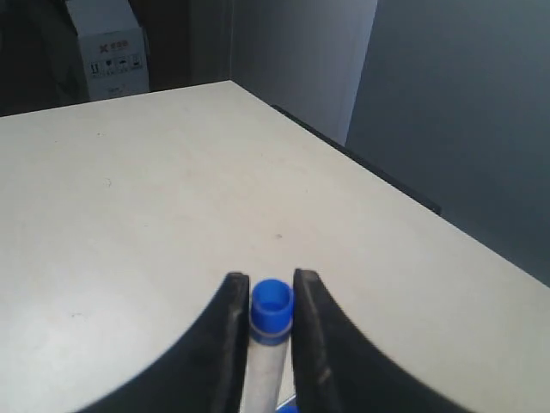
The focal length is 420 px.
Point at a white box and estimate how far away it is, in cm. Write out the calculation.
Location: (107, 52)
Endpoints: (81, 52), (143, 38)
Size in pixels = sqrt((143 - 81)^2 + (52 - 38)^2) = 64 px
Physical size ≈ 19.2 cm
Distance from the camera = focal length * physical size / size in pixels = 420 * 19.2 / 64 = 126.0 cm
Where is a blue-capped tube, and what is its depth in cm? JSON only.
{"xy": [271, 311], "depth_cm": 11.5}
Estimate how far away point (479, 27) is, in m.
0.724
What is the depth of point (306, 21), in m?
1.081
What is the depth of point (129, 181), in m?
0.507
